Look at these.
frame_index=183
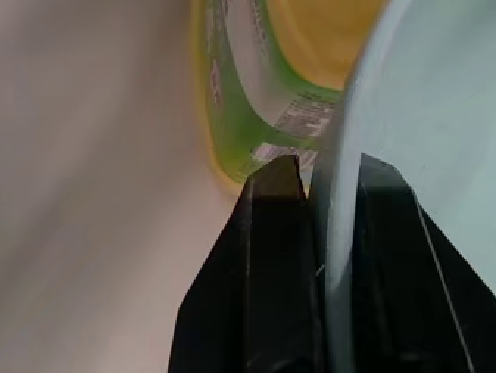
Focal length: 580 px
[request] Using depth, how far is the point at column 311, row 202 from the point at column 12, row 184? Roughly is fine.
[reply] 7 inches.
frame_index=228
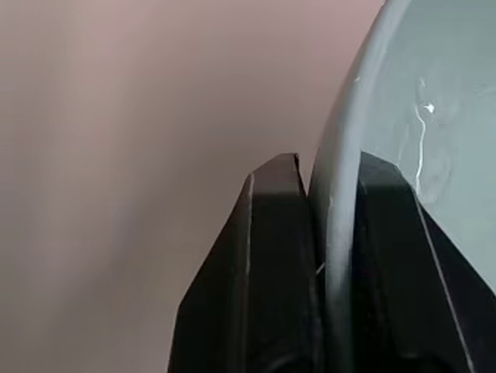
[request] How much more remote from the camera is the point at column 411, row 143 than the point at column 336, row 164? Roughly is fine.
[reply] 2 inches.
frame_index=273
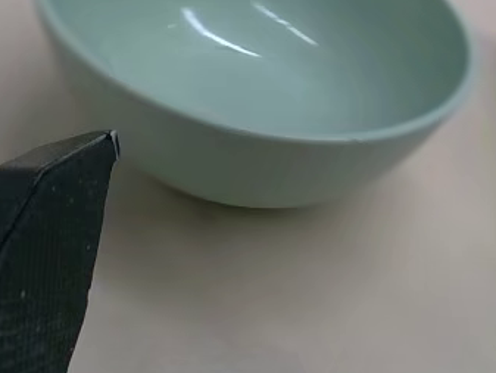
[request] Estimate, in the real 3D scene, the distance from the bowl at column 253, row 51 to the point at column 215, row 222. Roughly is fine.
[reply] 3 inches.
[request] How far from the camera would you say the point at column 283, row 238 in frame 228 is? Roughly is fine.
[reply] 3 inches.
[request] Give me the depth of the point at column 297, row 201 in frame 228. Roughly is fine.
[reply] 3 inches.
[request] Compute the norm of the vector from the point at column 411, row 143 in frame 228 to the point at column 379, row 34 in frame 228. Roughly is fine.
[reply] 2 inches.
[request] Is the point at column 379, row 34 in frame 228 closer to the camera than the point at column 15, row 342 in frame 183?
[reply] Yes.
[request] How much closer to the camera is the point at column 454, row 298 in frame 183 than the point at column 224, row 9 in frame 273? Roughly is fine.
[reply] 7 inches.
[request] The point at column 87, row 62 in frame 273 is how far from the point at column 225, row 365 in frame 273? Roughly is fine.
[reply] 3 inches.
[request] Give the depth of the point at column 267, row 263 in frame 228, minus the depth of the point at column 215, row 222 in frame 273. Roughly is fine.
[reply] -5 inches.
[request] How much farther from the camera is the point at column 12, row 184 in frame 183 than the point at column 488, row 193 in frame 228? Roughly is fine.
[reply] 4 inches.
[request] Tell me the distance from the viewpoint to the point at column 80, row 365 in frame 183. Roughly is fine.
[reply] 9 inches.
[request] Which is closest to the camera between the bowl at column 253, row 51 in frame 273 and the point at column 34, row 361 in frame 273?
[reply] The point at column 34, row 361 in frame 273.
